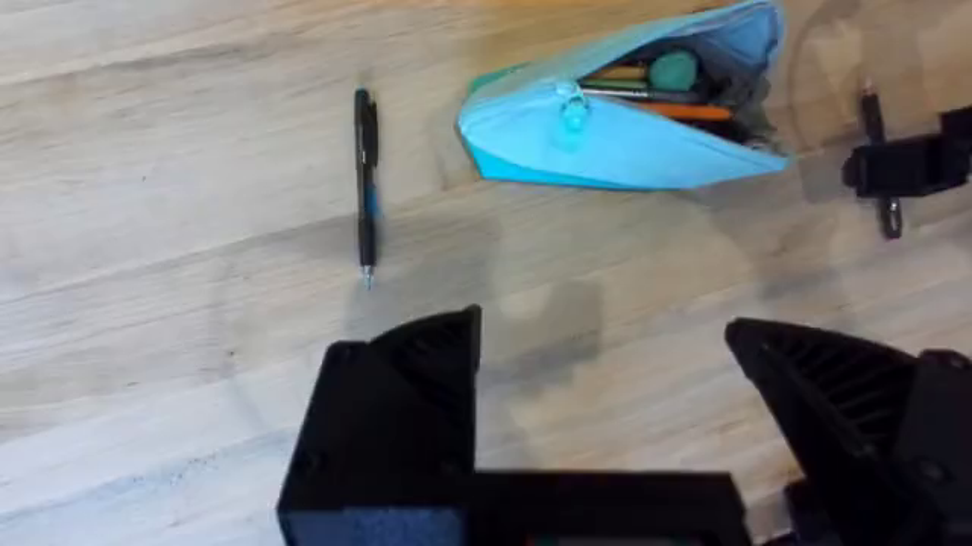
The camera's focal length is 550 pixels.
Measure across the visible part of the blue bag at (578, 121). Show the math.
Actual size ≈ 23.0 cm
Edge pixels: (467, 143), (767, 85)
Apparent size = sqrt((767 - 467)^2 + (143 - 85)^2) = 306 px
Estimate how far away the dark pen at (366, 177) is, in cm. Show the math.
Actual size ≈ 14.0 cm
Edge pixels: (366, 91), (366, 284)
Apparent size = 284 - 91 = 193 px
Distance from the camera = focal length * actual size / apparent size = 550 * 14.0 / 193 = 39.9 cm
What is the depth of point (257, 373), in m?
0.397
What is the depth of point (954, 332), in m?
0.509
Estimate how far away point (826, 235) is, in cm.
48.2
